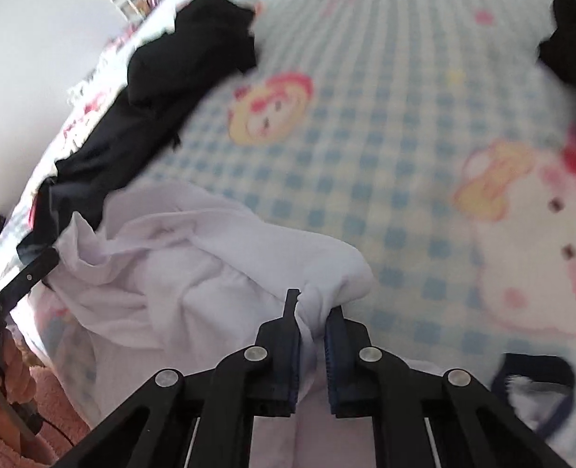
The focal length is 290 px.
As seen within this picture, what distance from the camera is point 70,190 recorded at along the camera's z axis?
1.175 feet

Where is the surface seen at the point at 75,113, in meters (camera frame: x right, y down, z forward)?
(-0.725, -0.392, 0.712)

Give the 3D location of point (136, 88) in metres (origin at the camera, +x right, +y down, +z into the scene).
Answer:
(-0.221, -0.204, 0.334)

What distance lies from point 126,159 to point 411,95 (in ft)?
1.137

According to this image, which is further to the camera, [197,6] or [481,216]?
[197,6]

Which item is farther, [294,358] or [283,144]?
[283,144]

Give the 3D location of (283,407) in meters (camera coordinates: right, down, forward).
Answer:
(-0.002, 0.046, 0.068)

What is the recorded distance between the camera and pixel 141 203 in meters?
0.222

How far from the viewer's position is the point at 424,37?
245 millimetres

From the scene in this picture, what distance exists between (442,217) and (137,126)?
403 mm

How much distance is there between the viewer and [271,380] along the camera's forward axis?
0.241ft

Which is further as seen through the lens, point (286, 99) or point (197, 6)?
point (197, 6)

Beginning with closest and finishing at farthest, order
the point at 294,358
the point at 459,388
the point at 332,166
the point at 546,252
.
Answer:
the point at 459,388
the point at 294,358
the point at 546,252
the point at 332,166

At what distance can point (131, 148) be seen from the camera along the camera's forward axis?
0.345 meters

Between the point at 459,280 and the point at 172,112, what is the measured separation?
1.211 ft

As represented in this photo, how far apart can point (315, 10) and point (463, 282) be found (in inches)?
18.44

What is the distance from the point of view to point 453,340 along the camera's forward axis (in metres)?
0.133

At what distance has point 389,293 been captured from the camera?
16.1cm

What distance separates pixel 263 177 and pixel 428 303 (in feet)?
0.534

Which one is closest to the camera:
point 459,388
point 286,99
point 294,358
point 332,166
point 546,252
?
point 459,388

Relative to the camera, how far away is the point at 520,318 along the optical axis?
120 mm

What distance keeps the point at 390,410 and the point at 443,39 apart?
0.346m

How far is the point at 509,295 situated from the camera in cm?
12.9
